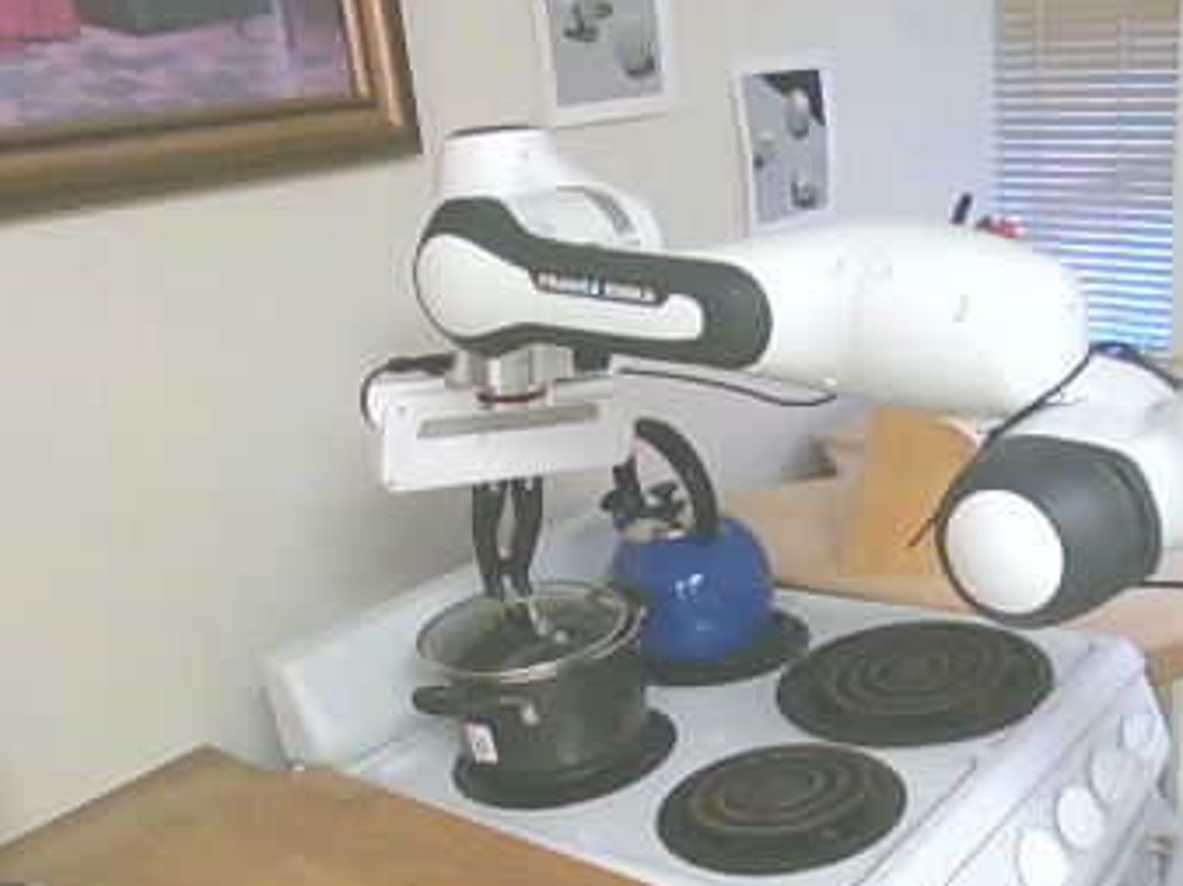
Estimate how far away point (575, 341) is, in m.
0.836
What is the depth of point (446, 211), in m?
0.857
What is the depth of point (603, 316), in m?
0.819
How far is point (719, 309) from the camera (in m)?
0.783
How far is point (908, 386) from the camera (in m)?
0.784
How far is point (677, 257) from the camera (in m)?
0.796
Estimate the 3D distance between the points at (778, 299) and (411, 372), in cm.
34.7
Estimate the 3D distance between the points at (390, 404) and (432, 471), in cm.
5.9
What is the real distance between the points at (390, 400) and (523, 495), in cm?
13.0
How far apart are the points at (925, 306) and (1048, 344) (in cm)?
6.9
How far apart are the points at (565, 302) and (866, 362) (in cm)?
18.6
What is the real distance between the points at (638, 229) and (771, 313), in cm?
18.8
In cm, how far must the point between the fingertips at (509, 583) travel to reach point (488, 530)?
5.7
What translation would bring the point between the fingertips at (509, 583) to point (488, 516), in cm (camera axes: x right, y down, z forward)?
-0.7, -5.0, -4.5
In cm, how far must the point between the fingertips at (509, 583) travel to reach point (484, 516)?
6.8
